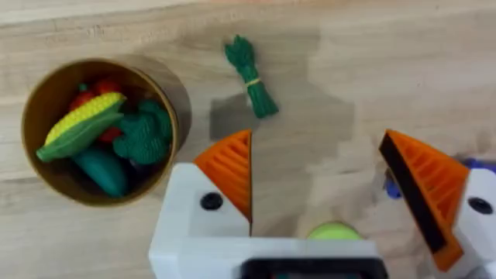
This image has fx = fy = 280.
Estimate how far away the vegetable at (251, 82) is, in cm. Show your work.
True size ~ 9.8 cm
Edge pixels: (234, 38), (265, 116)
Size in the image = sqrt((265 - 234)**2 + (116 - 38)**2) = 84 px
Distance from the camera = focal length * true size / size in the image = 280 * 9.8 / 84 = 32.7 cm
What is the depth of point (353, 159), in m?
0.377
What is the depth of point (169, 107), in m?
0.258
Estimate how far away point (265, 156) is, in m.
0.369
